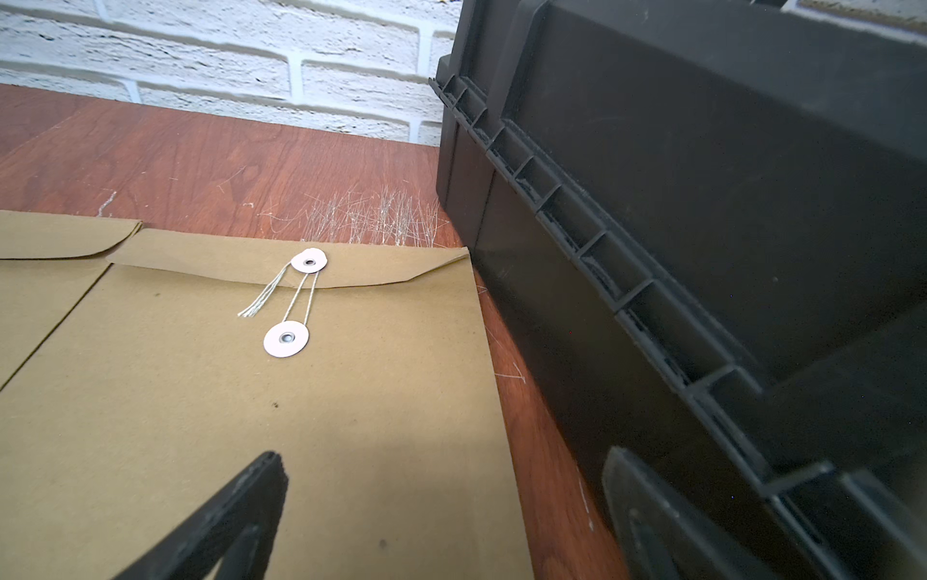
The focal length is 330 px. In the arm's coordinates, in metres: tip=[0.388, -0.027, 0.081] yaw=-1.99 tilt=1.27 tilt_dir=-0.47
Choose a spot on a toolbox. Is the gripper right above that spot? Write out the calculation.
Toolbox: pixel (703, 201)
Spot straight below the gripper: (424, 522)
Error right in the picture ≈ 0.067 m
Error up in the picture ≈ 0.054 m
Picture right, in the arm's axes = (cos(yaw), sin(yaw)) = (cos(-1.99), sin(-1.99)) = (-0.407, -0.913)
Picture up, in the arm's axes = (-sin(yaw), cos(yaw)) = (0.913, -0.407)
Move = error right × picture right + error up × picture up = 0.067 × (-0.407, -0.913) + 0.054 × (0.913, -0.407) = (0.022, -0.083) m
Goal = tip + move = (0.388, -0.027) + (0.022, -0.083) = (0.410, -0.110) m
Length of the move = √(0.022² + (-0.083)²) = 0.086 m
Lined up (within 0.02 m)? 0.086 ≥ 0.02, so no
